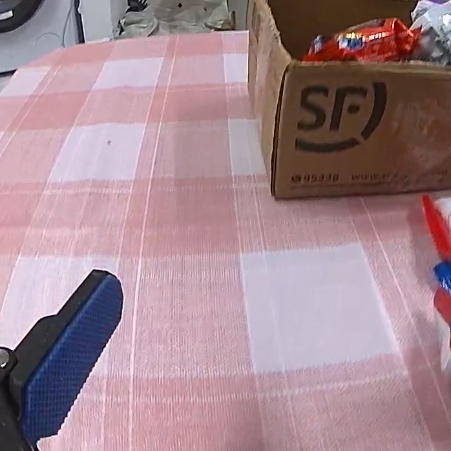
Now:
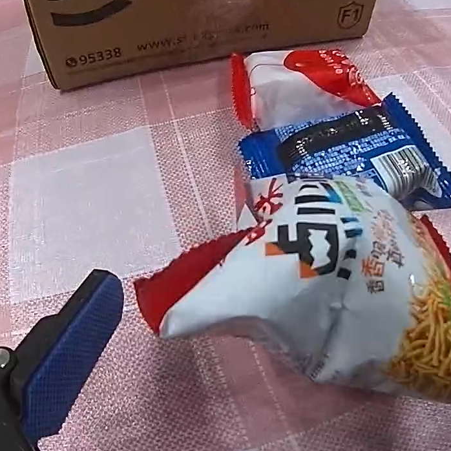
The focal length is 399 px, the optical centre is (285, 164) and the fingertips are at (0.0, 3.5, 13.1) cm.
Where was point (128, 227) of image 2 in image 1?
[353, 323]
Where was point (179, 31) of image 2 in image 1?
[386, 169]
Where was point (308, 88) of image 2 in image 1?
out of view
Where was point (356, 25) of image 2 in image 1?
out of view
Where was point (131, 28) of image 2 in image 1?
[352, 161]
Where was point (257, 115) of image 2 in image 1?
out of view
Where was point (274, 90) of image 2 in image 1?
out of view
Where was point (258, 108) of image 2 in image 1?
out of view
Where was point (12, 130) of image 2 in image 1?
[233, 225]
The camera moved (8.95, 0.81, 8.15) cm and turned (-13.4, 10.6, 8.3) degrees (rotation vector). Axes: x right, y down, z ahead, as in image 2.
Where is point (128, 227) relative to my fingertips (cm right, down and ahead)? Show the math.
In image 1: (353, 323)
Lens distortion: too large to triangulate
Depth by eye ≈ 19.0 cm
Right of the camera ≈ -8.0 cm
Down from the camera ≈ 3.2 cm
From the fingertips = (right, down, depth) − fingertips = (-8.0, 3.2, 19.0) − (0.0, 3.5, 13.1) = (-8.0, -0.3, 5.9) cm
If I closed now, would that point be between the fingertips? no
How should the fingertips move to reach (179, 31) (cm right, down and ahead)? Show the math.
In image 1: (386, 169)
Lens distortion: too large to triangulate
Depth by eye ≈ 25.1 cm
Right of the camera ≈ -7.1 cm
Down from the camera ≈ -8.9 cm
From the fingertips = (right, down, depth) − fingertips = (-7.1, -8.9, 25.1) − (0.0, 3.5, 13.1) = (-7.1, -12.4, 12.0) cm
If I closed now, would that point be between the fingertips? no
